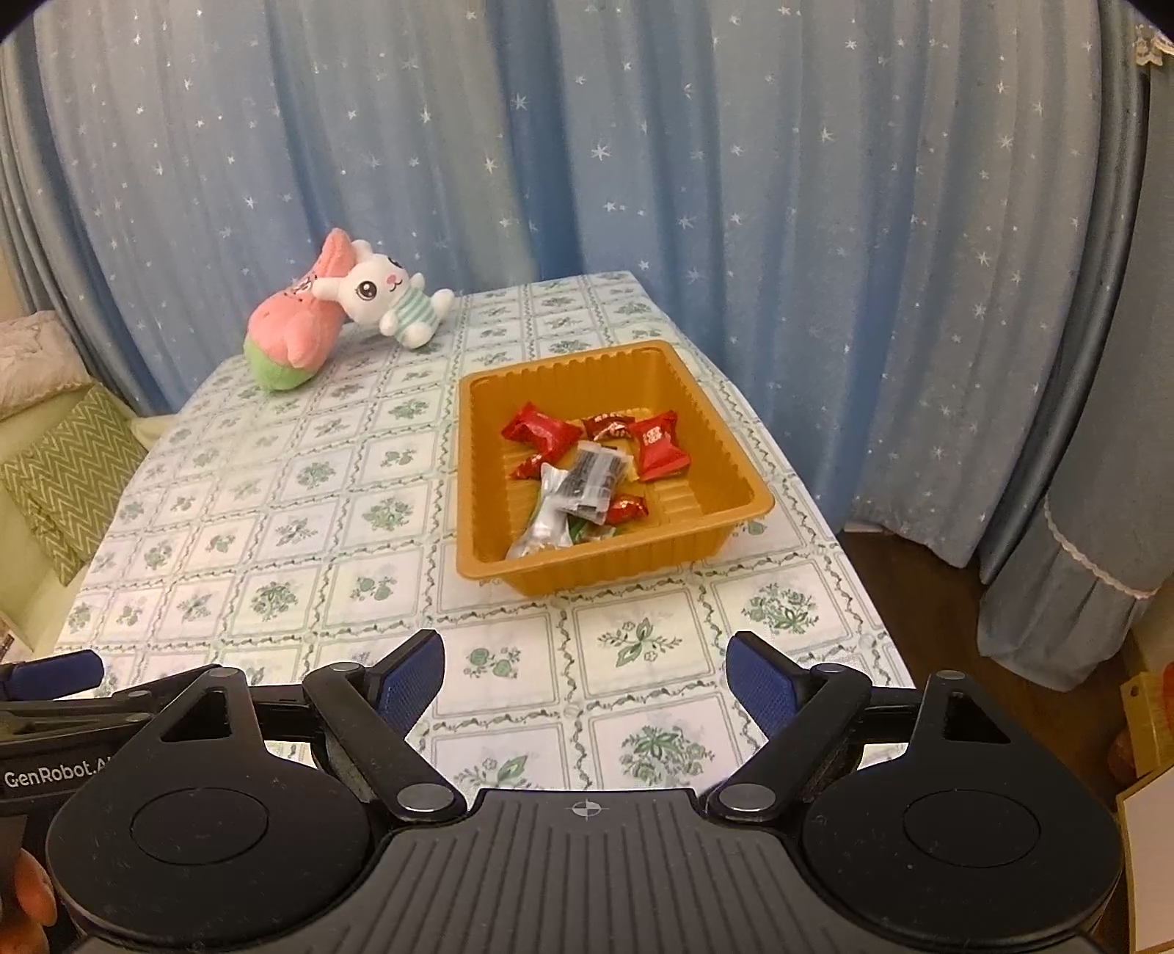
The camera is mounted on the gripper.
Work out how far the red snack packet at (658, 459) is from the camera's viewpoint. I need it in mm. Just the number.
472
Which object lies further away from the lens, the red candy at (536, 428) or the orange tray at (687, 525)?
red candy
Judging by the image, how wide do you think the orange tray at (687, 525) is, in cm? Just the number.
21.3
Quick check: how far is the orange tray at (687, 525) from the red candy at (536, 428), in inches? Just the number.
8.4
